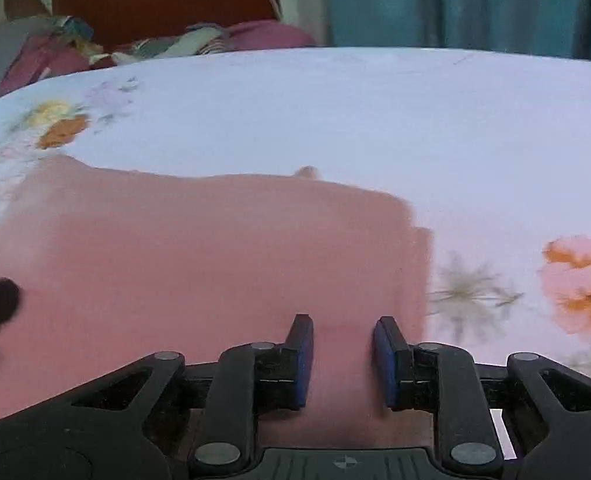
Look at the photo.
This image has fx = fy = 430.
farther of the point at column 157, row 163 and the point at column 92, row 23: the point at column 92, row 23
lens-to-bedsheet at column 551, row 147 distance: 23.5 centimeters
